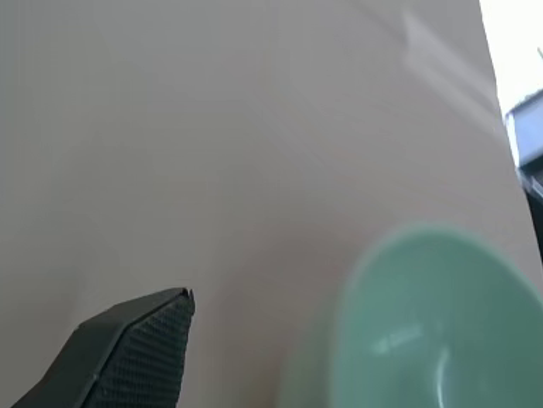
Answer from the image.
distance point (139, 316) and point (146, 330)
(Unit: inches) Tell me briefly. The distance from point (139, 316) to point (146, 330) is 0.1 in.
distance point (135, 308) and point (396, 386)
(Unit: inches) Tell me briefly. The distance from point (135, 308) to point (396, 386) is 5.8 in.
distance point (464, 46) and point (468, 384)
(Unit: inches) Tell me briefly. The distance from point (464, 46) to point (468, 384) is 14.3 in.
